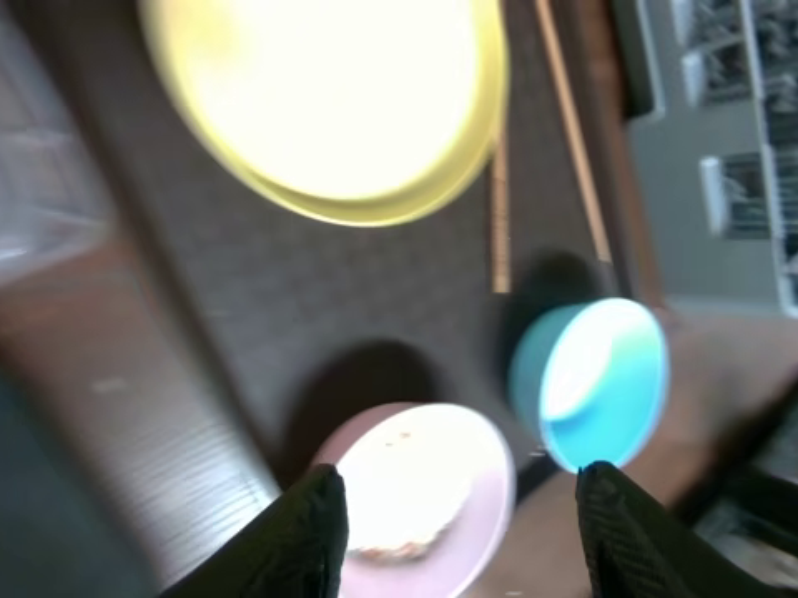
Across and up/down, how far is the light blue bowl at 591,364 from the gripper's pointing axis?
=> right 10.1 cm; down 14.9 cm
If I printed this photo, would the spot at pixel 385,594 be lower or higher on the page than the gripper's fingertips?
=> lower
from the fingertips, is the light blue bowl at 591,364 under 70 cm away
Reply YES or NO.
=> YES
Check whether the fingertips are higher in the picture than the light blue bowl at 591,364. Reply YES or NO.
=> NO
